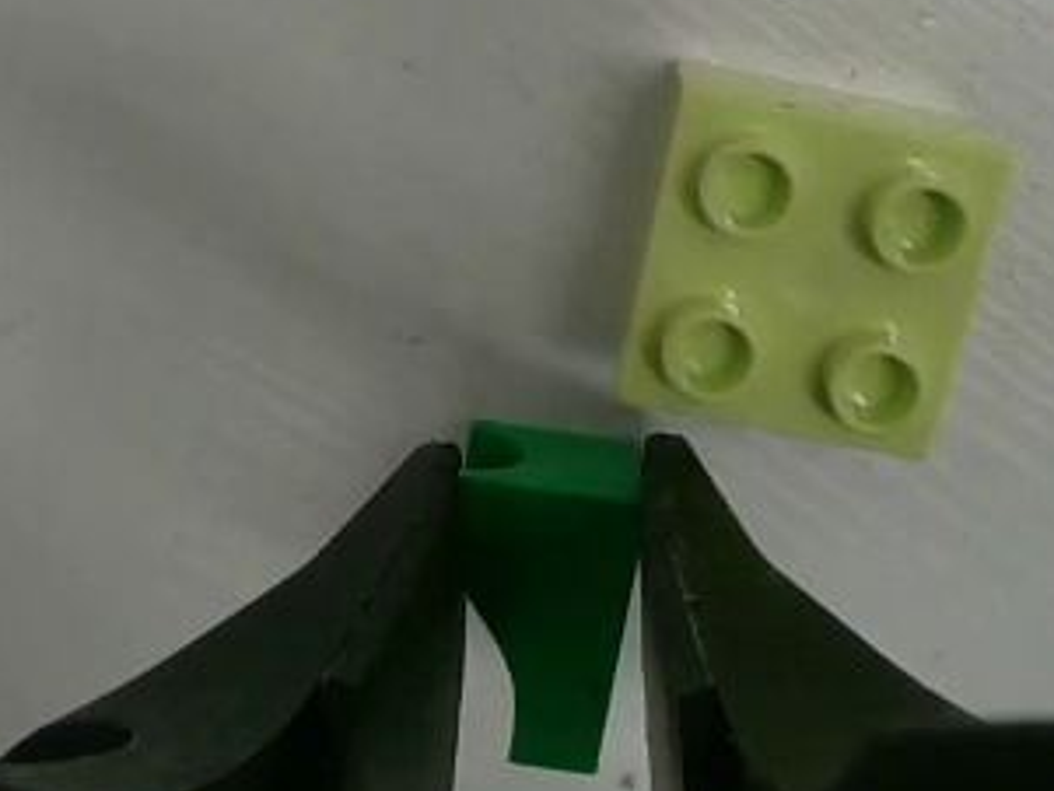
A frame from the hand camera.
So how far away from us is the lime-green studded plastic brick seen at [821, 218] in this picture (centimetres)? Use a full sentence. Answer: The camera sees the lime-green studded plastic brick seen at [821, 218] at a depth of 13.0 cm.
What's the lime-green studded plastic brick seen at [821, 218]'s width (centimetres)? Use a full sentence. Answer: The span of the lime-green studded plastic brick seen at [821, 218] from edge to edge is 3.1 cm.
